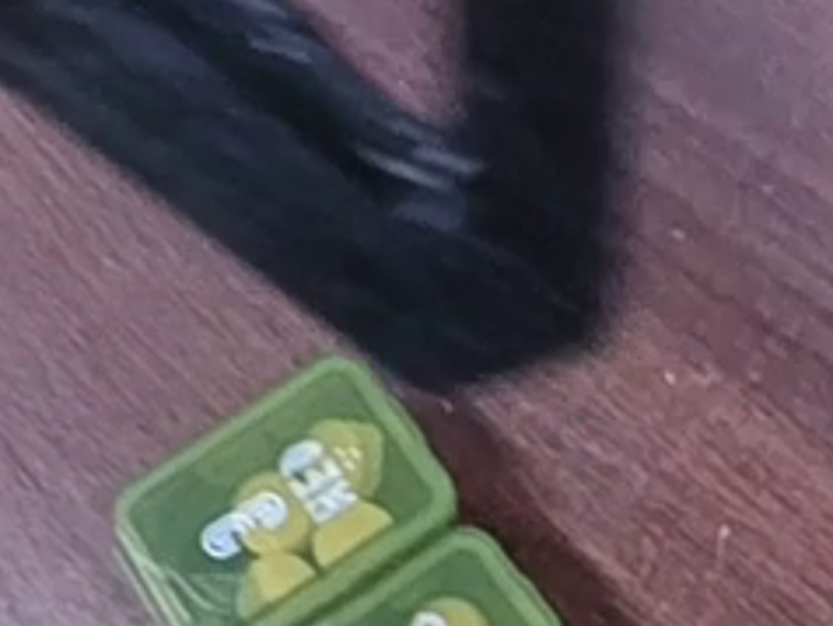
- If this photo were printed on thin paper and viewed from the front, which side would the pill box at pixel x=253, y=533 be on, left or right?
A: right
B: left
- B
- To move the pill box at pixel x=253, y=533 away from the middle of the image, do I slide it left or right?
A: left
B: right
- A
